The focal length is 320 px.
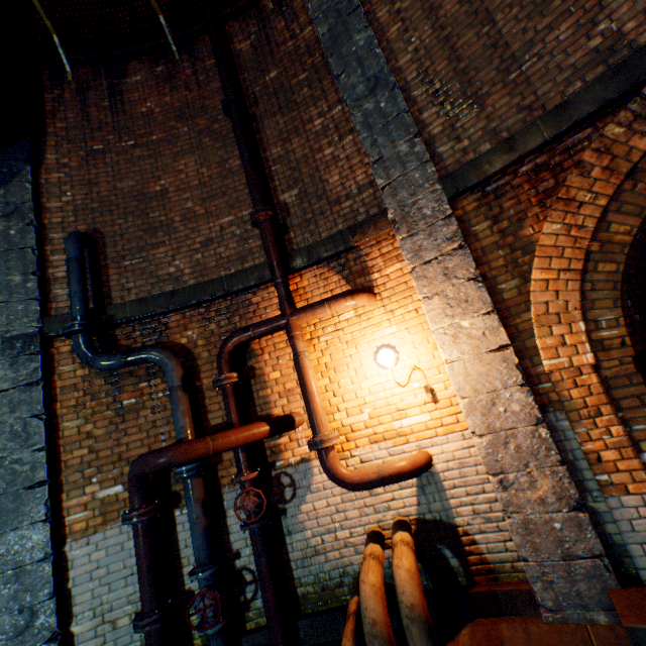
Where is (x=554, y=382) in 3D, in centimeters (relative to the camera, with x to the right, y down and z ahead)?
(222, 56, 309)

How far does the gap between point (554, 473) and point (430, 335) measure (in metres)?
1.72

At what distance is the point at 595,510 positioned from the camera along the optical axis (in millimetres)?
2953

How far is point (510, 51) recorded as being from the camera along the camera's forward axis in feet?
11.7

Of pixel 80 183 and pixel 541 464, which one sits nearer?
pixel 541 464

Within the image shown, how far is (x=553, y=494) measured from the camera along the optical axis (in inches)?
116

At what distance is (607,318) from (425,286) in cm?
167

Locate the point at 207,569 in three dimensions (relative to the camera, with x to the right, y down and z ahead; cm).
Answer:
(-124, 264, 346)

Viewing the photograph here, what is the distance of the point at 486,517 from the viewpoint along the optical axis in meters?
3.34

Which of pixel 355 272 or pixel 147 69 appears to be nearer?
pixel 355 272

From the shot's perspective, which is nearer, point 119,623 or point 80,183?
point 119,623

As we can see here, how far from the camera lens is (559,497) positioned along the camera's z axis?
9.63ft

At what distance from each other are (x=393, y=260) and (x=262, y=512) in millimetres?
3247

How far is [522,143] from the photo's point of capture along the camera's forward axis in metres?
3.36

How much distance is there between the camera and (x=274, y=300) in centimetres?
452

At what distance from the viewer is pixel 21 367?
13.1 feet

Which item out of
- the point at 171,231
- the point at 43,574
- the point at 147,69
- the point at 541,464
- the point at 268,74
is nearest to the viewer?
the point at 541,464

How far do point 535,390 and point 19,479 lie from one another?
18.7ft

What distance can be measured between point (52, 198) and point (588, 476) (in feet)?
25.1

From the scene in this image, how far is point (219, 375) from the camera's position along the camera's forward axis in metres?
4.03

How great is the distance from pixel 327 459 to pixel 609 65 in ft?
15.5

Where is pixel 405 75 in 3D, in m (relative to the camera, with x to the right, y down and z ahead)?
(1.09, -3.27, 4.27)

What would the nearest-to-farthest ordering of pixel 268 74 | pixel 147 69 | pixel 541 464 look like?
pixel 541 464 → pixel 268 74 → pixel 147 69
